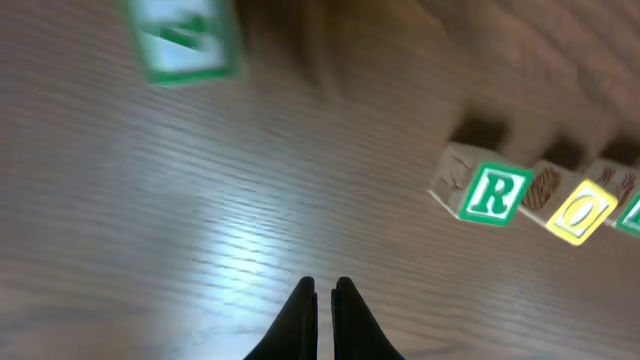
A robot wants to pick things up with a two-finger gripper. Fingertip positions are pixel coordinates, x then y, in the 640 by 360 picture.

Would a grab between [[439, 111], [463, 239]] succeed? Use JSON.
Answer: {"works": true}

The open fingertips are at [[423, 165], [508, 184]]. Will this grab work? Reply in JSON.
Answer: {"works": true}

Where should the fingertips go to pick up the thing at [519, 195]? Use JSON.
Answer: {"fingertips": [[440, 224], [493, 119]]}

